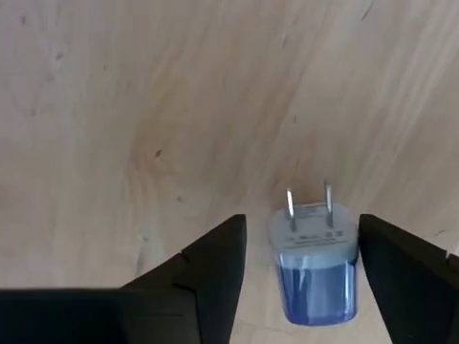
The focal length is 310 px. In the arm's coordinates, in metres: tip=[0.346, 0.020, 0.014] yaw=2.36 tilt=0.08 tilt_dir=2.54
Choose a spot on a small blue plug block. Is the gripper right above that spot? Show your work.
Small blue plug block: pixel (316, 263)
Spot straight below the gripper: (302, 227)
Offset right in the image ≈ 0.002 m
Offset up in the image ≈ -0.005 m
Image right, in the arm's axes = (cos(yaw), sin(yaw)) = (cos(2.36), sin(2.36)) = (-0.710, 0.704)
Image up, in the arm's axes = (-sin(yaw), cos(yaw)) = (-0.704, -0.710)
Move = offset right × image right + offset up × image up = 0.002 × (-0.710, 0.704) + (-0.005) × (-0.704, -0.710) = (0.002, 0.005) m
Target = tip + move = (0.346, 0.020) + (0.002, 0.005) = (0.348, 0.025) m
Length of the move = √(0.002² + 0.005²) = 0.005 m
Lined up (within 0.02 m)? 0.005 < 0.02, so yes
